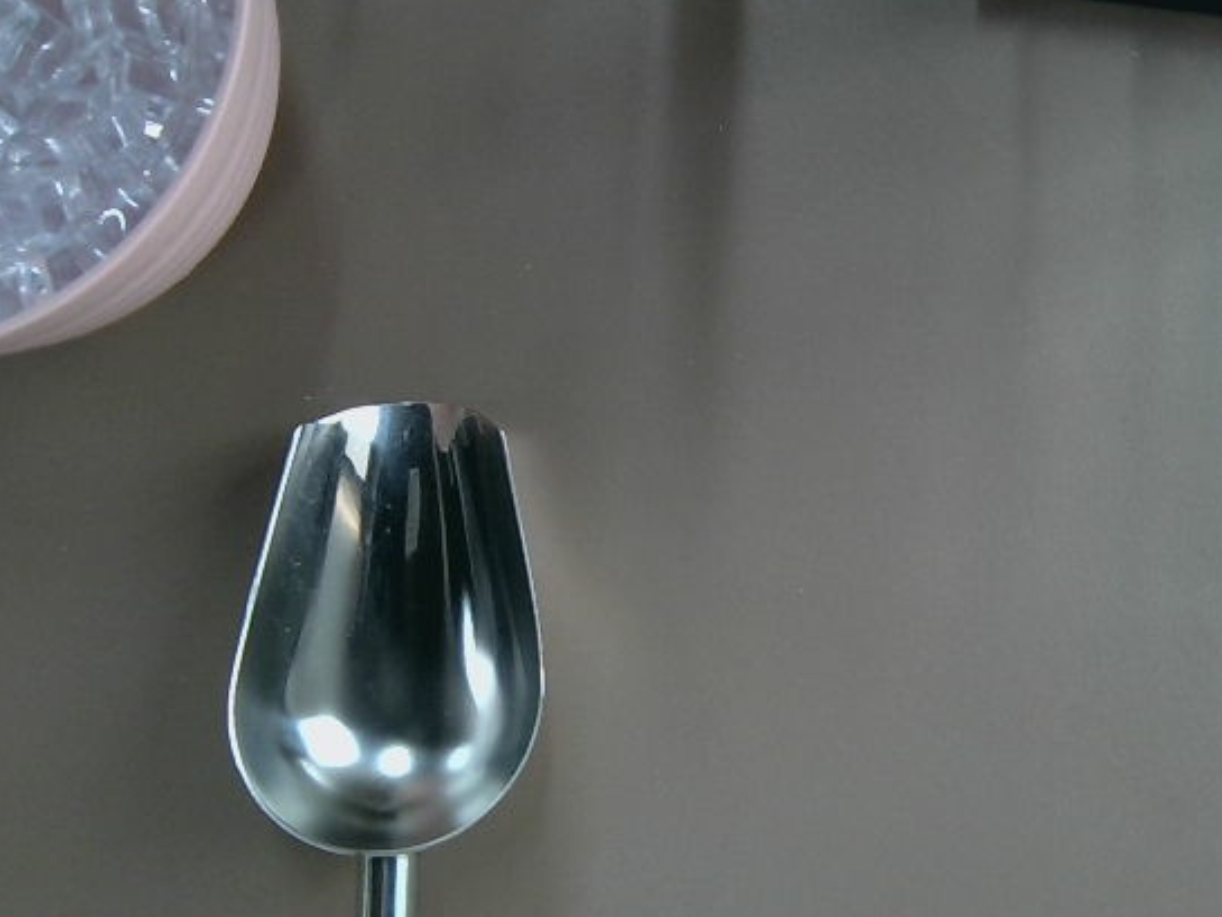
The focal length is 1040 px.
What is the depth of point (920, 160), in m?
0.37
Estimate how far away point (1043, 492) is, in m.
0.37
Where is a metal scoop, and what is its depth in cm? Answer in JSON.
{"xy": [384, 702], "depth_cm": 33.7}
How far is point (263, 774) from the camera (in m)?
0.32
